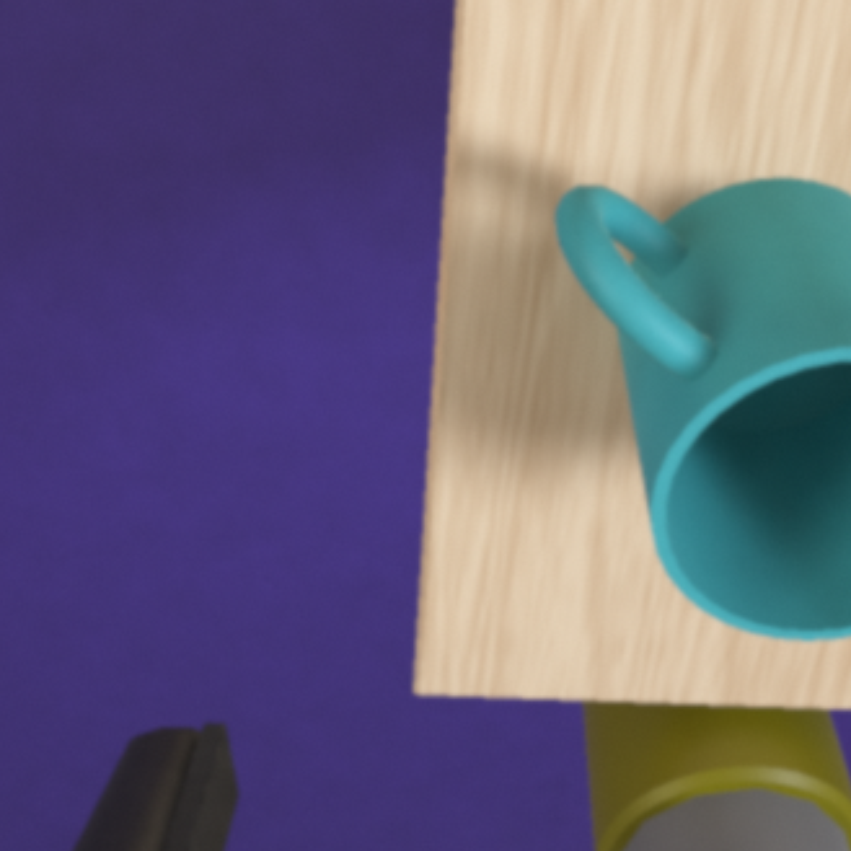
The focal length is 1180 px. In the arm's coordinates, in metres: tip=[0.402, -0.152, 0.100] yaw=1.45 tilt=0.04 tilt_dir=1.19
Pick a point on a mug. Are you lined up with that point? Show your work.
Mug: pixel (810, 451)
Spot straight below the gripper: (574, 61)
Gap right in the image ≈ 0.062 m
Gap up in the image ≈ -0.100 m
Image right, in the arm's axes = (cos(yaw), sin(yaw)) = (cos(1.45), sin(1.45)) = (0.121, 0.993)
Image up, in the arm's axes = (-sin(yaw), cos(yaw)) = (-0.993, 0.121)
Move = gap right · image right + gap up · image up = 0.062 · (0.121, 0.993) + (-0.100) · (-0.993, 0.121) = (0.107, 0.049) m
New position = tip + move = (0.402, -0.152) + (0.107, 0.049) = (0.509, -0.103) m
Length of the move = √(0.107² + 0.049²) = 0.118 m
Lined up (within 0.02 m)? 0.118 ≥ 0.02, so no
